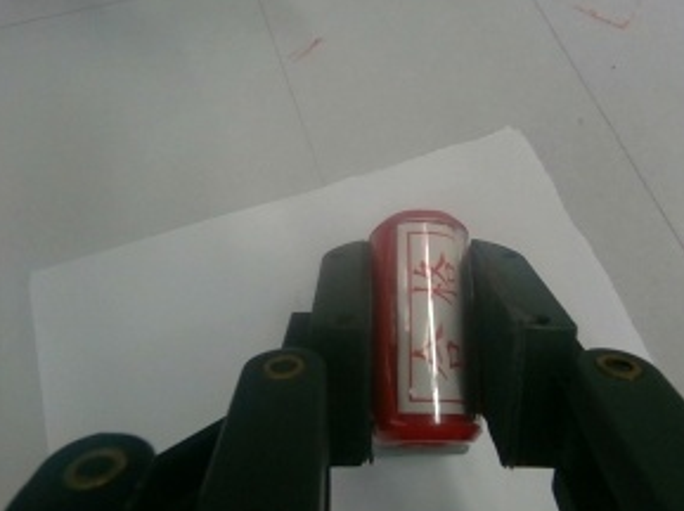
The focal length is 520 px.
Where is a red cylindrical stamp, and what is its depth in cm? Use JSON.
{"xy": [424, 410], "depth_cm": 8.2}
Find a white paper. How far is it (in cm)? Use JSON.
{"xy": [155, 311], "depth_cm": 13.4}
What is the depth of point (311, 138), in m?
0.156
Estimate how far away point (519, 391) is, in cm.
7.4
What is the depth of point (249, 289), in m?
0.137
